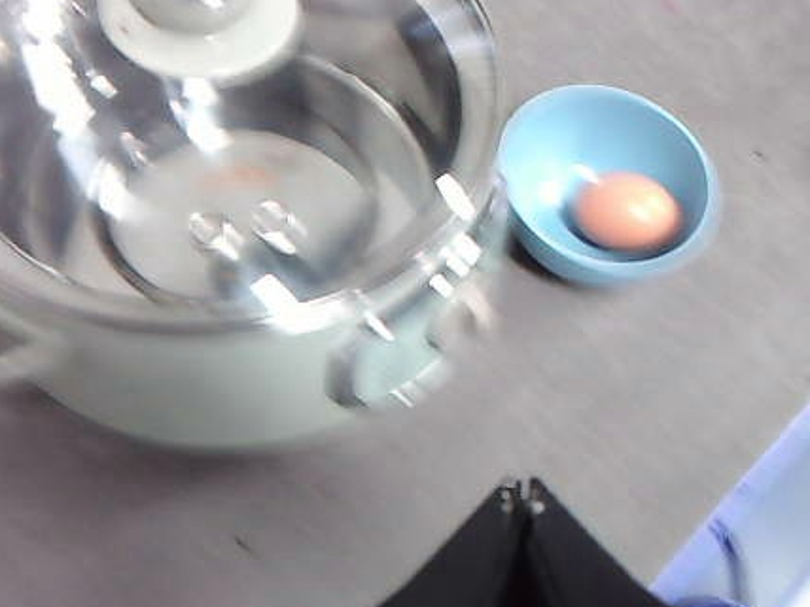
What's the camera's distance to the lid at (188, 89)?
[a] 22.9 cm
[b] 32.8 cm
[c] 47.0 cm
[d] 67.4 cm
[b] 32.8 cm
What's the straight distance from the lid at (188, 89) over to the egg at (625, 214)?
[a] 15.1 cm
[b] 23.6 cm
[b] 23.6 cm
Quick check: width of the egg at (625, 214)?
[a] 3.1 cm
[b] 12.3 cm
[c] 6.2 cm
[c] 6.2 cm
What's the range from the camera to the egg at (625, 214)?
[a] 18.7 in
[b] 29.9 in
[a] 18.7 in
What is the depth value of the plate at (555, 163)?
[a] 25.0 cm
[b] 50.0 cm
[b] 50.0 cm
